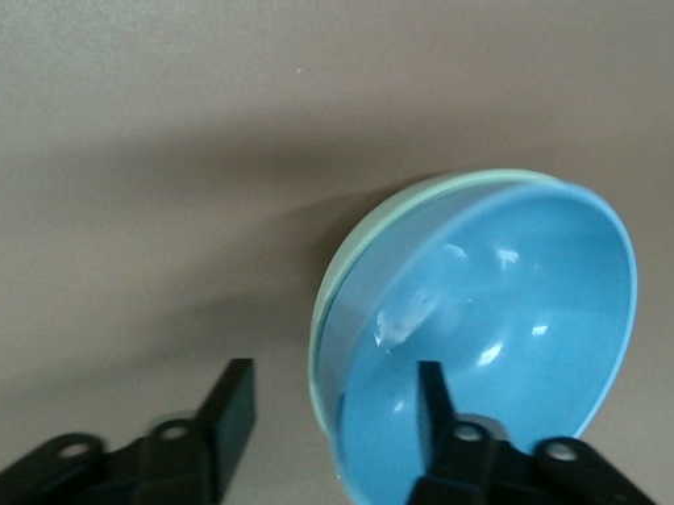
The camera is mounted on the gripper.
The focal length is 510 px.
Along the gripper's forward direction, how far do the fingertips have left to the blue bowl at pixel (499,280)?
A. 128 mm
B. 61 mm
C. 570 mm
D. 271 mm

B.

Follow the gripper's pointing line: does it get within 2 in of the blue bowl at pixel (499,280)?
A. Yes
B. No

B.

